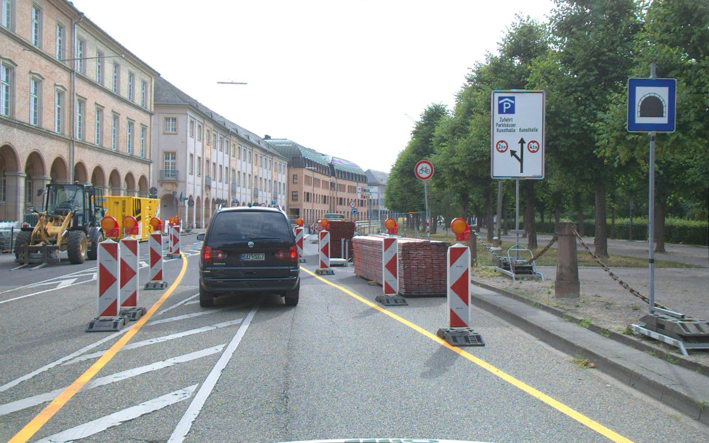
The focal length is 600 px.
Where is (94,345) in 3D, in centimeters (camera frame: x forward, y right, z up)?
(737, -329, -150)

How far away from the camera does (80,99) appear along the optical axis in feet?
128

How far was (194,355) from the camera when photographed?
673 centimetres

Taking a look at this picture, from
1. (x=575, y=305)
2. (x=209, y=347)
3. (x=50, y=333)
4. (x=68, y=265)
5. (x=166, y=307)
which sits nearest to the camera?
(x=209, y=347)

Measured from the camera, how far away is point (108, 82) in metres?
43.5

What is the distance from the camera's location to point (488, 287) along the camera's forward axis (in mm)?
12410

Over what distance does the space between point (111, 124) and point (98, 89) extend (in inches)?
127

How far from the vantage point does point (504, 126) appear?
561 inches

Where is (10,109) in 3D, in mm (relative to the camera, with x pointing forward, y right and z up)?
(30693, -18033, 5338)

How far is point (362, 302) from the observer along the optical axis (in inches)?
439

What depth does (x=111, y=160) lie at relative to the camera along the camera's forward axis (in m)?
44.4

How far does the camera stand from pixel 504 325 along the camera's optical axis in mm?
8794

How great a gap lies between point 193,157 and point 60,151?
32704mm

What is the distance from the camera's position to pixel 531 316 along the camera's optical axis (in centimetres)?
860

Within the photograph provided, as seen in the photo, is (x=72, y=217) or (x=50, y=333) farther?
(x=72, y=217)

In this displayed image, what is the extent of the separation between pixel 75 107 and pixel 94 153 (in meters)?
3.71

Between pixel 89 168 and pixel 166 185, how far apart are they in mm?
25654

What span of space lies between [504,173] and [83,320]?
9704 mm

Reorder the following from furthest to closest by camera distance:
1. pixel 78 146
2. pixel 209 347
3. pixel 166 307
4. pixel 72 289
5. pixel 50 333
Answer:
pixel 78 146 > pixel 72 289 > pixel 166 307 > pixel 50 333 > pixel 209 347

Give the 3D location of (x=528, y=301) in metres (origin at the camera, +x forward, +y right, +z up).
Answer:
(10.09, 2.85, -1.35)

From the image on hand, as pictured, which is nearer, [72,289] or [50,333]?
[50,333]

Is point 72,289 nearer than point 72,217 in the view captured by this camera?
Yes

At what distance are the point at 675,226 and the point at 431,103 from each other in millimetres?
23141
